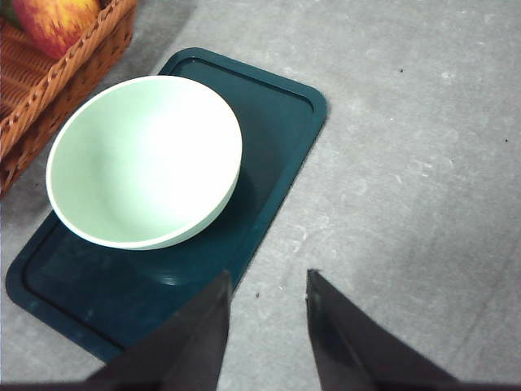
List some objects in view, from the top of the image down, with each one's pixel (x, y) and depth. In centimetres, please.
- brown wicker basket: [38, 92], 28.0 cm
- light green bowl: [146, 162], 30.9 cm
- dark green tray: [103, 300], 27.2 cm

